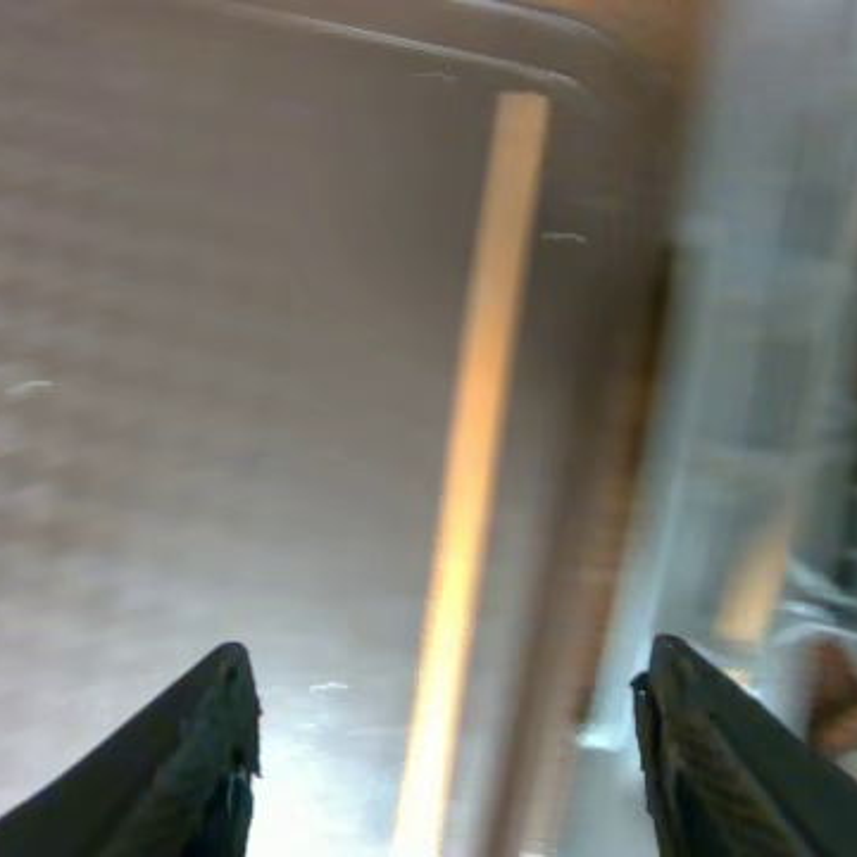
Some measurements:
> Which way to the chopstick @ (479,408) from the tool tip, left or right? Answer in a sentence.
To reach the chopstick @ (479,408), the hand has to go right.
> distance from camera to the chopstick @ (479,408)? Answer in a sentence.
The chopstick @ (479,408) has a depth from the camera of 9.3 inches.
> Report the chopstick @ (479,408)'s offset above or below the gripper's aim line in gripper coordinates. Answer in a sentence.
The up/down offset of the chopstick @ (479,408) from the tool axis, in the tool frame, is 0.9 inches down.
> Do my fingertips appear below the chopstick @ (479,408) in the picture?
Yes.
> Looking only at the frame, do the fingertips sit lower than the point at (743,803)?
No.
